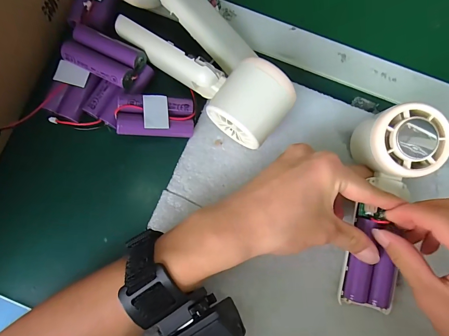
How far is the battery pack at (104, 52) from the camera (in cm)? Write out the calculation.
Edges: (67, 41), (137, 75)
Actual size: about 6.8 cm
Size in the image = sqrt((137 - 67)^2 + (75 - 41)^2) = 78 px
Focal length: about 290 px
Distance from the camera = focal length * actual size / size in the image = 290 * 6.8 / 78 = 25.3 cm
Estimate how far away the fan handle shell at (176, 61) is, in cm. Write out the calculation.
Edges: (115, 21), (219, 88)
Actual size: about 10.4 cm
Size in the image = sqrt((219 - 115)^2 + (88 - 21)^2) = 124 px
Distance from the camera = focal length * actual size / size in the image = 290 * 10.4 / 124 = 24.3 cm
